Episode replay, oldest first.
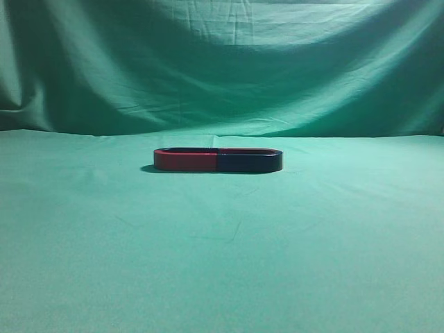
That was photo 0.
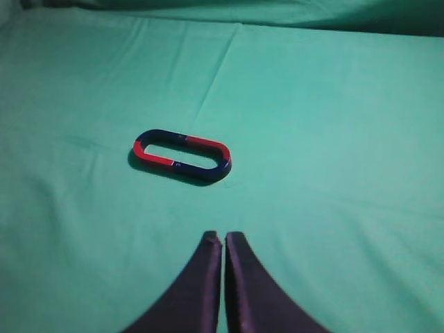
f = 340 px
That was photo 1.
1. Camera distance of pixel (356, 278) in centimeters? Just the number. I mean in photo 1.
39.5
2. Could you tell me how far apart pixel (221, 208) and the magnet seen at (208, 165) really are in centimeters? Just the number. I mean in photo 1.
7.1
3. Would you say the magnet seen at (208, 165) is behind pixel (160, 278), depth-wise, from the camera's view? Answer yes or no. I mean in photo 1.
Yes.
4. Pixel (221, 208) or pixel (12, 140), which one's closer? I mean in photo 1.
pixel (221, 208)
